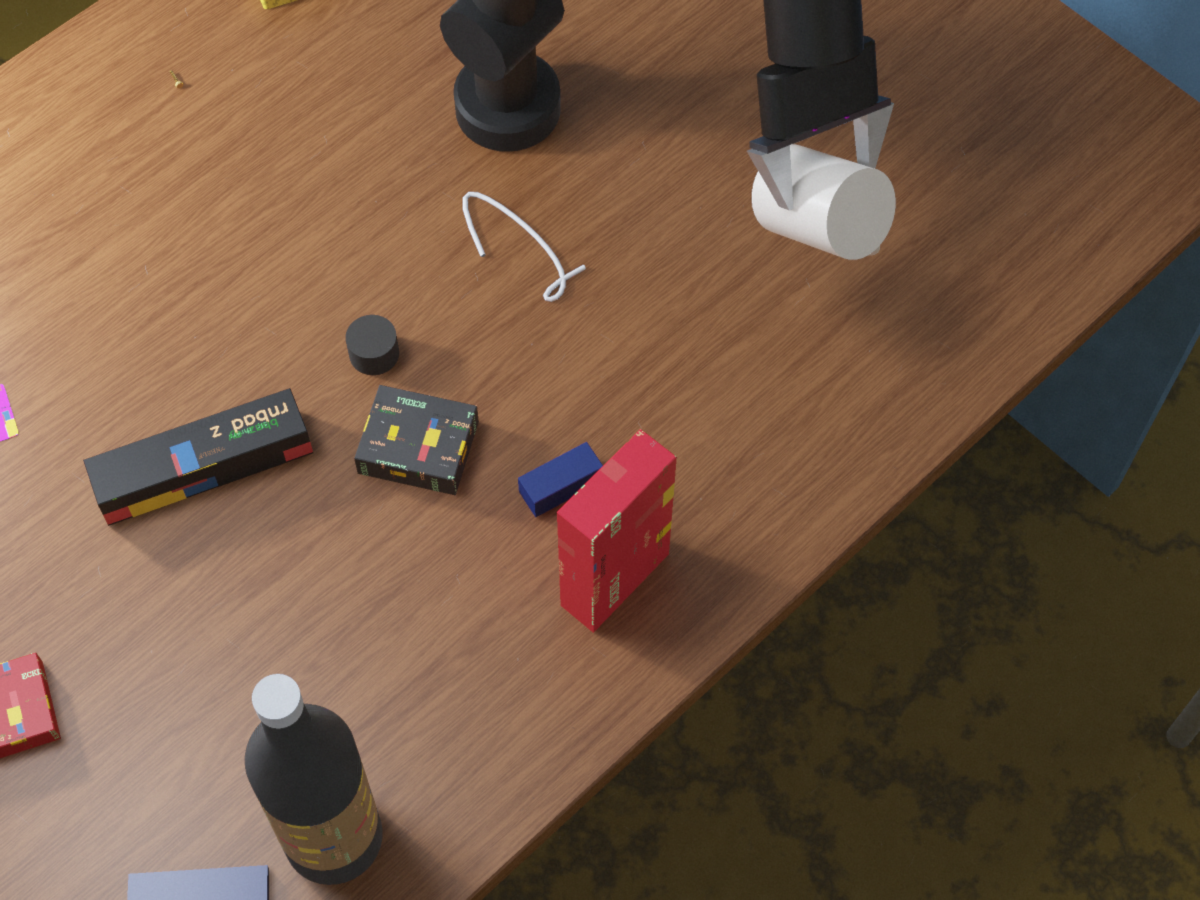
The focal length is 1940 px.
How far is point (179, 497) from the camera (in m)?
1.61
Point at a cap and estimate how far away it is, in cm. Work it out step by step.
Location: (372, 344)
Opposite edges: (366, 315), (378, 374)
Span in pixels = √((378 − 366)² + (374 − 315)²) = 60 px
Physical span ≈ 5.2 cm
Distance from the camera = focal length × physical span / span in pixels = 1940 × 5.2 / 60 = 168.1 cm
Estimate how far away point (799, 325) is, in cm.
170.1
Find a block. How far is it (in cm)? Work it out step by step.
Location: (558, 479)
Opposite edges: (524, 499), (598, 459)
Span in pixels = √((598 − 524)² + (499 − 459)²) = 84 px
Physical span ≈ 7.0 cm
Distance from the camera = focal length × physical span / span in pixels = 1940 × 7.0 / 84 = 161.7 cm
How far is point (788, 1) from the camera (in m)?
1.46
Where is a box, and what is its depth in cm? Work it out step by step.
Location: (417, 439)
Opposite edges: (364, 428), (468, 451)
Span in pixels = √((468 − 364)² + (451 − 428)²) = 107 px
Physical span ≈ 9.0 cm
Distance from the camera = focal length × physical span / span in pixels = 1940 × 9.0 / 107 = 163.2 cm
